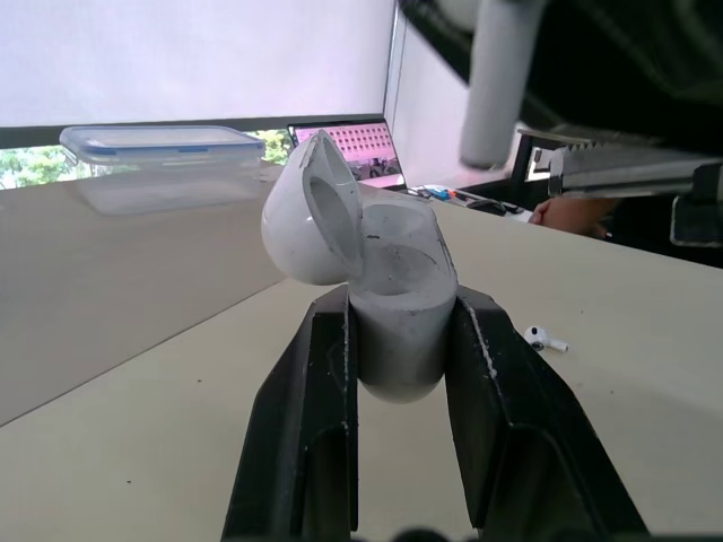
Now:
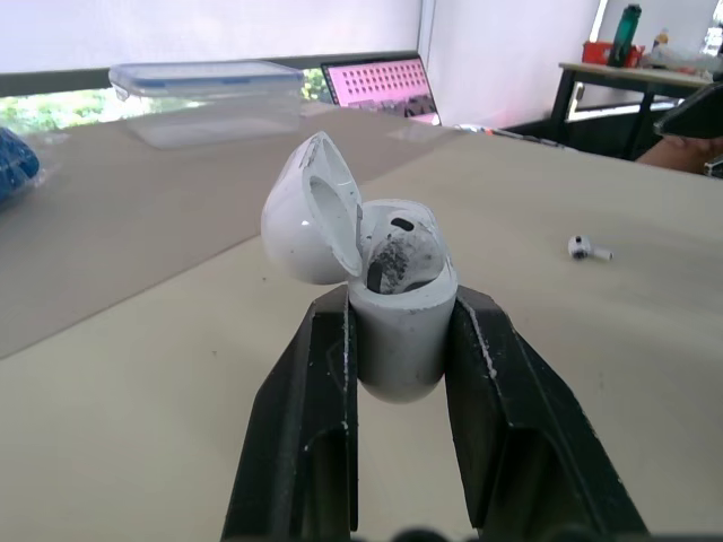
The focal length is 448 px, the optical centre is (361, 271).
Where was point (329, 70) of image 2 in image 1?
[295, 131]
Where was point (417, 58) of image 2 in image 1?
[383, 121]
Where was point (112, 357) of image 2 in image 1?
[4, 491]
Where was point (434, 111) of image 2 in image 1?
[399, 172]
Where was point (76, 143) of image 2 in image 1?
[17, 208]
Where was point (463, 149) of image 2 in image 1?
hidden
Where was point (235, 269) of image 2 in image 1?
[171, 365]
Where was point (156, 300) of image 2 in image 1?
[74, 408]
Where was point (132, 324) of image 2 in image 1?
[40, 442]
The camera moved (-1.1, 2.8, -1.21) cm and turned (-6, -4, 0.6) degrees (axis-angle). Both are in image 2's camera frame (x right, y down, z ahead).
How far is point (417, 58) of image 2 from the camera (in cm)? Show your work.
Same point in image 1: (383, 121)
Lens distortion: small
Corrected for the turn = (383, 121) rotated by (6, 4, -0.6) degrees = (414, 65)
Shift in y = 65 - 58 = 7 px, too small to triangulate
Estimated depth ≈ 113.0 cm
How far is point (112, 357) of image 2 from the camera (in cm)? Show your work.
Same point in image 1: (4, 491)
Lens distortion: small
Corrected for the turn = (4, 491) rotated by (6, 4, -0.6) degrees = (68, 430)
Shift in y = 430 - 357 = 73 px
Pixels from centre = 430 - 271 = 159 px
Depth = (focal length * move down - pixels from centre * move ahead) / shift = (448 * 2.8 - 159 * (-1.21)) / 73 = (1254.4 - (-192.39)) / 73 = 1446.79 / 73 = 19.8 cm
